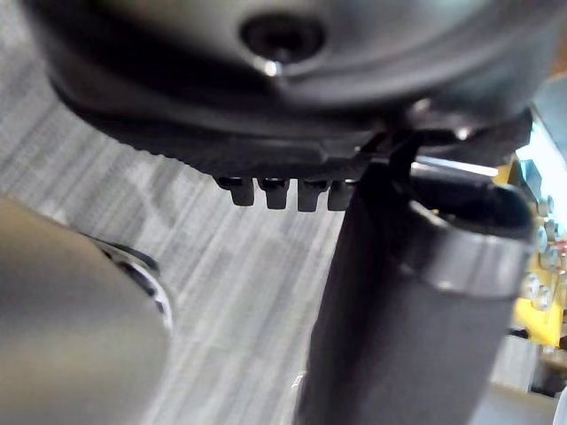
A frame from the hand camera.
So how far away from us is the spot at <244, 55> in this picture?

Roughly 4.2 centimetres.

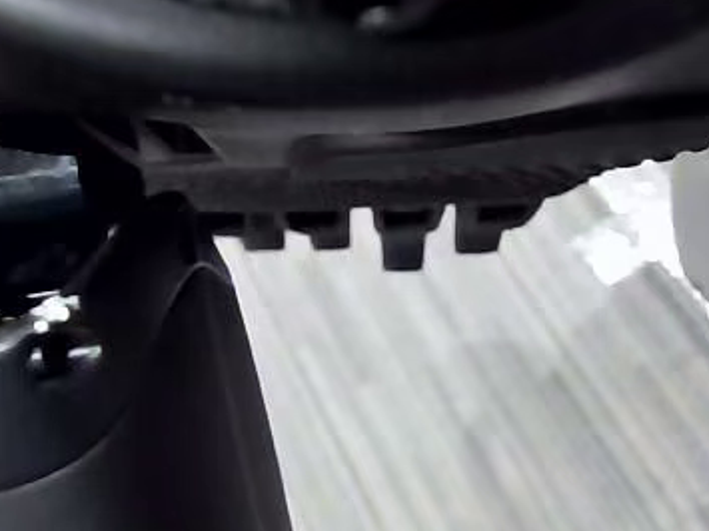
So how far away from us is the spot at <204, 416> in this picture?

Roughly 6.6 centimetres.

